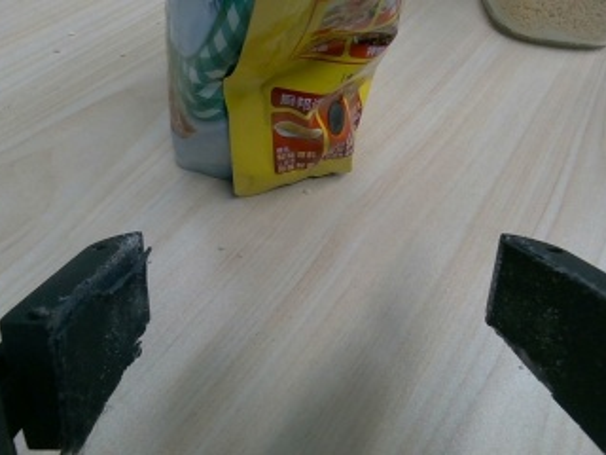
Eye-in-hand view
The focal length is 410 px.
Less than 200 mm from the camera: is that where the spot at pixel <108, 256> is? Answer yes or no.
yes
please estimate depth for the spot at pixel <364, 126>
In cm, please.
18.2 cm.
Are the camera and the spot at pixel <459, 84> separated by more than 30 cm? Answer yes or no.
no
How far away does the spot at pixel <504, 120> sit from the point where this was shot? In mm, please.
It's about 193 mm away.
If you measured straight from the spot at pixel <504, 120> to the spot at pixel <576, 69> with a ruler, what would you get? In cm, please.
Somewhere around 6.5 cm.
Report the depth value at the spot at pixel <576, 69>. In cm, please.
That's 22.0 cm.
